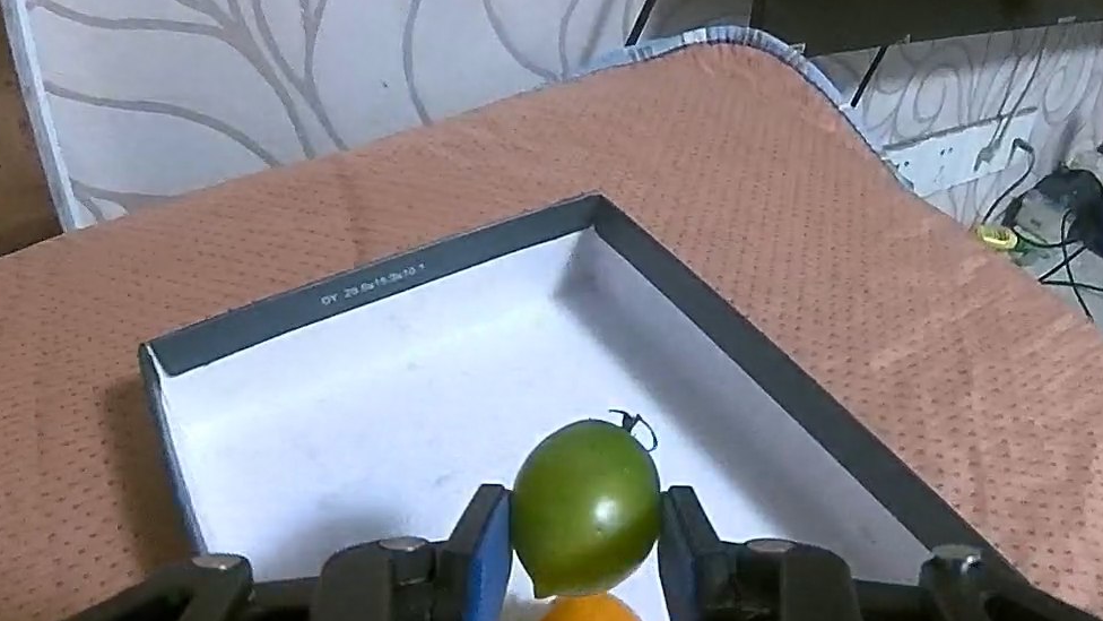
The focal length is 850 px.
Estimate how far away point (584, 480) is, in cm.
14.5
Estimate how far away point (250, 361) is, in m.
0.26
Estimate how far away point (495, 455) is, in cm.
26.5
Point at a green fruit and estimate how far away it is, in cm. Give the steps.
Position in the image: (585, 490)
Edge pixels: (576, 422), (594, 590)
Apparent size = √((594 - 576)² + (590 - 422)²) = 169 px
Physical size ≈ 3.1 cm
Distance from the camera = focal length · physical size / apparent size = 850 · 3.1 / 169 = 15.6 cm
